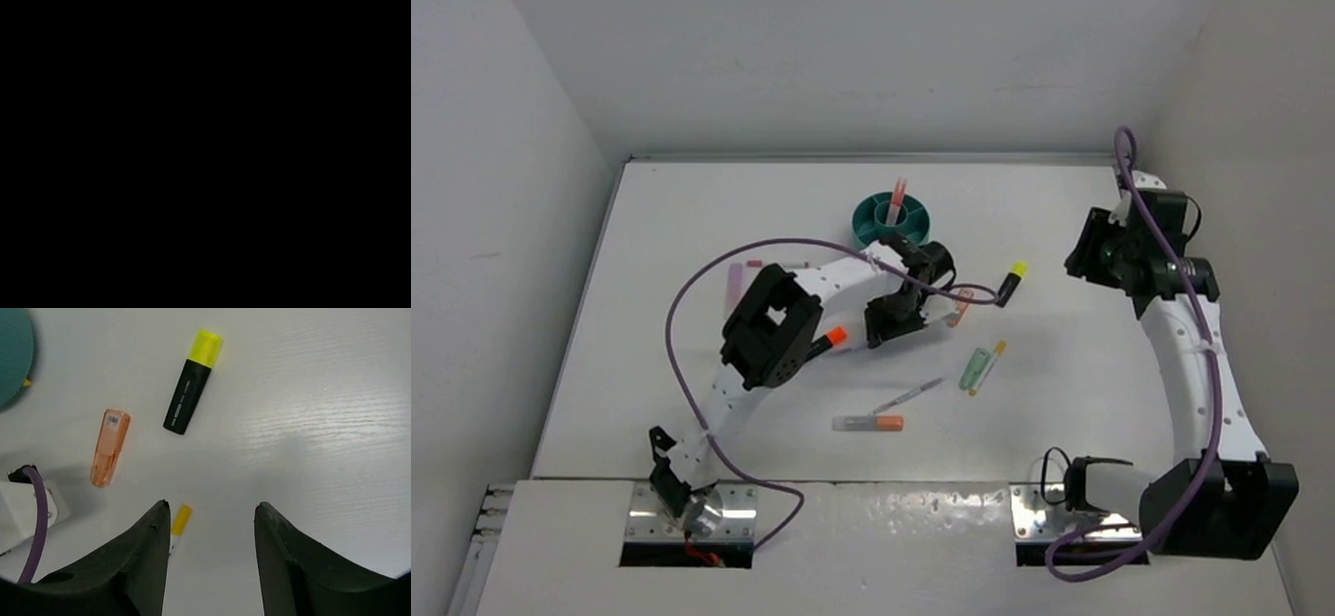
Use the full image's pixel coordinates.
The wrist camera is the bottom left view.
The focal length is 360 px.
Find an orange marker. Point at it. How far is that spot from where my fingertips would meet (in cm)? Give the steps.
Where the fingertips would meet: at (212, 507), depth ≈ 14.9 cm
Orange marker: at (109, 446), depth ≈ 37.6 cm
Ahead = object depth − fingertip depth = 37.6 − 14.9 = 22.7 cm
Right of the fingertips ≈ -11.2 cm
Down from the fingertips ≈ -3.1 cm
Total distance = √(ahead² + right² + down²) = √(22.7² + (-11.2)² + (-3.1)²) = 25.5 cm
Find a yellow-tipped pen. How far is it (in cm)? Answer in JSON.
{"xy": [180, 519], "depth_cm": 37.2}
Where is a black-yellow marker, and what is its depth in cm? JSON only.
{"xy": [191, 383], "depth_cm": 35.3}
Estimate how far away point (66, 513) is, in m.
0.324
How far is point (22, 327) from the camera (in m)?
0.365
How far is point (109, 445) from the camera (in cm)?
37.6
